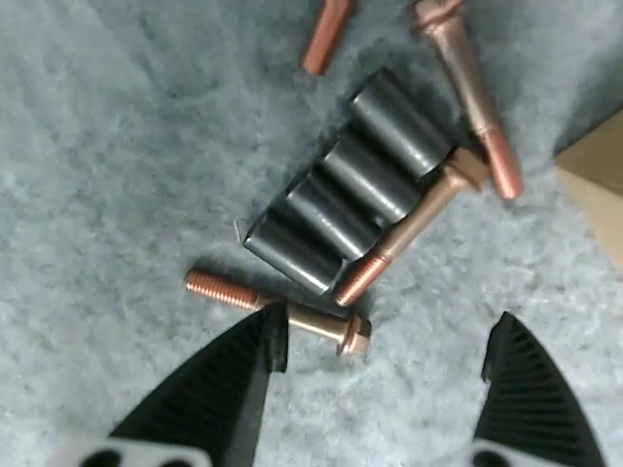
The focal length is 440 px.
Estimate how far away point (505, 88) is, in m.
0.150
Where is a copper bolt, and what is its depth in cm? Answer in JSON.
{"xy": [463, 172], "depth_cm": 15.0}
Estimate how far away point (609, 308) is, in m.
0.183
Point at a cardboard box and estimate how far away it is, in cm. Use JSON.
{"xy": [589, 167], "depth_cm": 13.9}
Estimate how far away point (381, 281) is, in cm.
17.6
